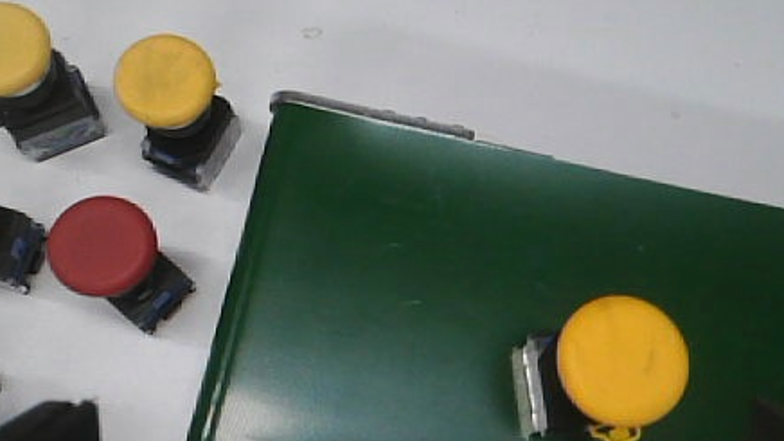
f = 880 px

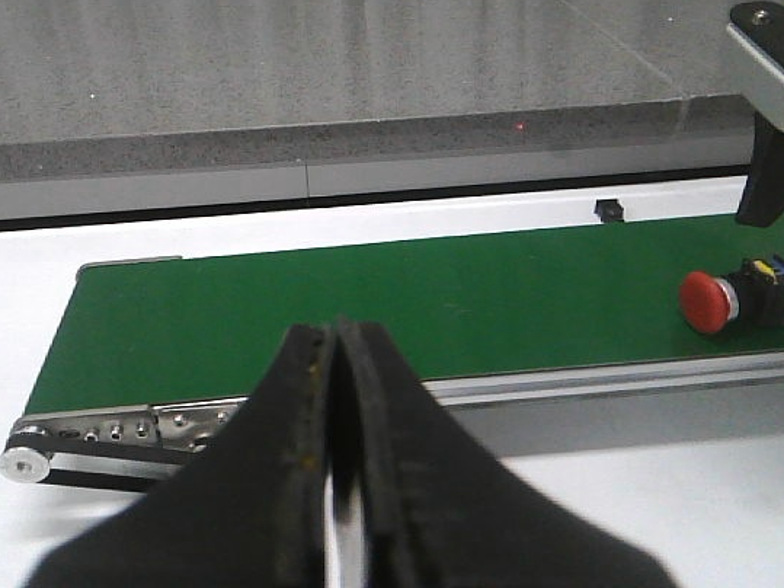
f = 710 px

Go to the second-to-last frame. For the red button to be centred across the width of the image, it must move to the right.
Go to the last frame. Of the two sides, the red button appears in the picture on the right.
